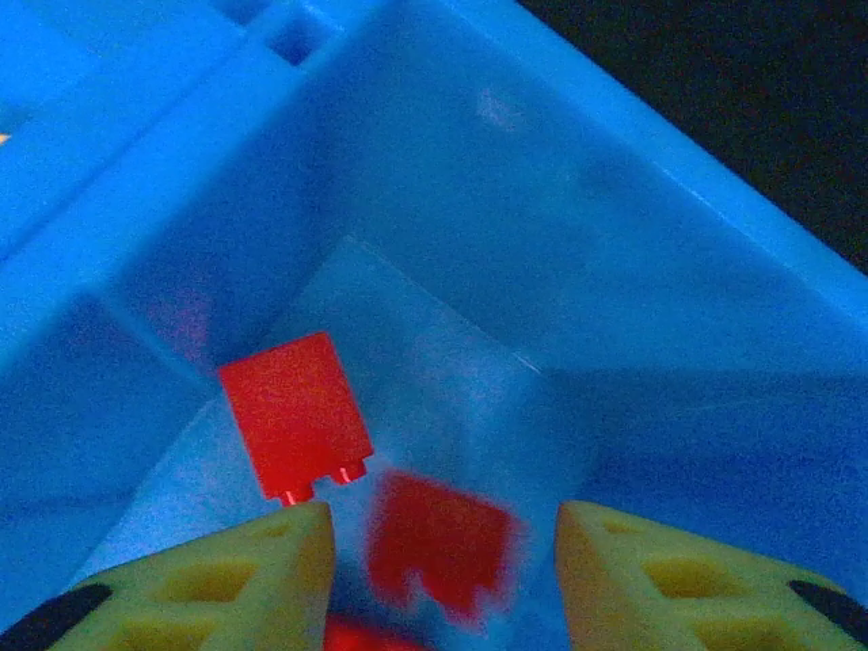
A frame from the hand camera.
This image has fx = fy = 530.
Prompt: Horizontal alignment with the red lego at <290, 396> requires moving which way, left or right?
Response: It's left for the red lego at <290, 396>.

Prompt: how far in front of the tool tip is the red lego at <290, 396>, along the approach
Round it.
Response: That'd be 5 centimeters.

